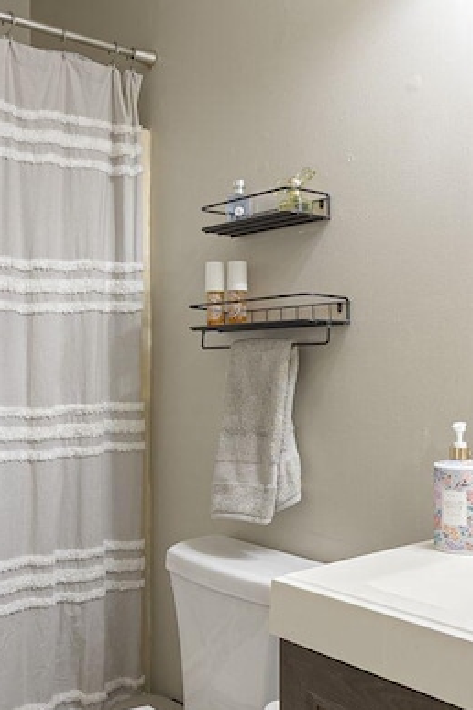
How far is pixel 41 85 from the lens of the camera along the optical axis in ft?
6.64

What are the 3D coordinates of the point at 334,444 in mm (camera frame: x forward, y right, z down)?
(1629, 191, 175)

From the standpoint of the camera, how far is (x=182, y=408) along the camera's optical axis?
2.08m

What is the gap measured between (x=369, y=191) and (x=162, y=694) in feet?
4.48

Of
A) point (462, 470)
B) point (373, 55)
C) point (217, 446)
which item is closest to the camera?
point (462, 470)

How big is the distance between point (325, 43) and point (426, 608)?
3.76ft

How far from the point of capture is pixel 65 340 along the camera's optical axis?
2046 millimetres

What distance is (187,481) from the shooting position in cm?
205

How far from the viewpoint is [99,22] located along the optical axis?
2424mm

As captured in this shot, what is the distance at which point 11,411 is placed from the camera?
195 centimetres

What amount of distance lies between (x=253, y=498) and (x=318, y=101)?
790 millimetres

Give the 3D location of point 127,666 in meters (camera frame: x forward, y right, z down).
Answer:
(2.14, -0.28, 0.79)

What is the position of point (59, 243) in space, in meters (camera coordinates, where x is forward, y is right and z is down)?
(2.04, -0.42, -0.27)

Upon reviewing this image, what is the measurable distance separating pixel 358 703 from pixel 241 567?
0.63m

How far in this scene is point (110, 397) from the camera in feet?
6.97

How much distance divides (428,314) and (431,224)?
15cm

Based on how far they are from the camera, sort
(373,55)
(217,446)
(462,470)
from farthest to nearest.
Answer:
(217,446)
(373,55)
(462,470)

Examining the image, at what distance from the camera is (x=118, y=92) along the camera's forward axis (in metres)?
2.15

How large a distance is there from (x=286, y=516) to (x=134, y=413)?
0.59 m

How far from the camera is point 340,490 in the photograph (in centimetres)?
162

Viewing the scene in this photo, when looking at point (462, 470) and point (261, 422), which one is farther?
point (261, 422)

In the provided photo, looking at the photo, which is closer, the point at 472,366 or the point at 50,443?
the point at 472,366
